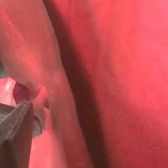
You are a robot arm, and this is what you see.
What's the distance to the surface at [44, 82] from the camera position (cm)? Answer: 15.0 centimeters from the camera.
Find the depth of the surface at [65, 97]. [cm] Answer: That's 14.6 centimeters.
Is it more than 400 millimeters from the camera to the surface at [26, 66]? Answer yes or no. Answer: no
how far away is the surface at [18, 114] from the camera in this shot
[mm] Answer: 139 millimeters.
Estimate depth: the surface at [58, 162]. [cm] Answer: Estimated at 15.3 centimeters.
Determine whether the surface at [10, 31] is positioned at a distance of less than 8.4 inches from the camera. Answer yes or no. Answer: yes
